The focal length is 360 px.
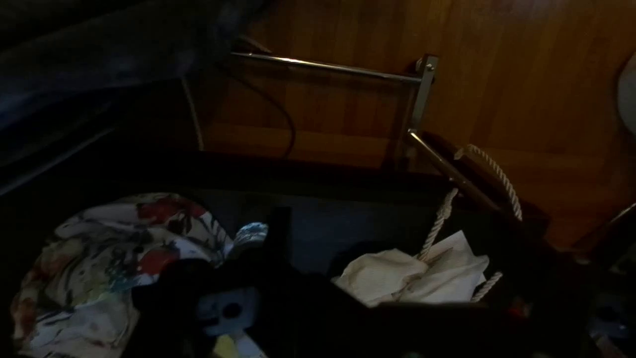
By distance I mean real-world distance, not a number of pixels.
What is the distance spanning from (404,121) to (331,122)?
0.647 ft

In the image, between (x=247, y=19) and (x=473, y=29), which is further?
(x=473, y=29)

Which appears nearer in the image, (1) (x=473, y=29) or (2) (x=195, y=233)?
(2) (x=195, y=233)

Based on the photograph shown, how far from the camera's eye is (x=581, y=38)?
0.94 metres

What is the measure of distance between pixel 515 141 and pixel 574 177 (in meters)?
0.27

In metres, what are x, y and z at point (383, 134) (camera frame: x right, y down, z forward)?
(0.170, -0.126, 0.982)

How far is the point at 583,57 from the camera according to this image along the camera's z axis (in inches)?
37.95

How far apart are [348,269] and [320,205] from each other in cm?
10.8

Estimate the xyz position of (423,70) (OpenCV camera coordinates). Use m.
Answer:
(0.224, -0.239, 0.795)

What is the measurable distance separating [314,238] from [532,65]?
2.595 feet

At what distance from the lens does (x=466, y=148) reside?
2.290ft

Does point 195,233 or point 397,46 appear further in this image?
point 397,46

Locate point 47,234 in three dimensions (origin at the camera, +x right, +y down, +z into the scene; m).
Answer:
(-0.370, 0.074, 0.495)

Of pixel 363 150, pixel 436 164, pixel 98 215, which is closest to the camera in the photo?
pixel 98 215

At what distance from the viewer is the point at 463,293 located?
0.55 metres

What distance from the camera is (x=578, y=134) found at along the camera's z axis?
1065 millimetres

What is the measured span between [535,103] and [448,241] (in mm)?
673

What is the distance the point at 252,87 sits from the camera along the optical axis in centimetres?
88.0

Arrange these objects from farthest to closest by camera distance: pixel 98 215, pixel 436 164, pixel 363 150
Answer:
pixel 363 150 → pixel 436 164 → pixel 98 215

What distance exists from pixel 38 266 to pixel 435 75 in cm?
88.6

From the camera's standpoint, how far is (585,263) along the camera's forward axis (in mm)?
113

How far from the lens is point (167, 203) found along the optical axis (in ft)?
1.60

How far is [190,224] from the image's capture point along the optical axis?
0.51m
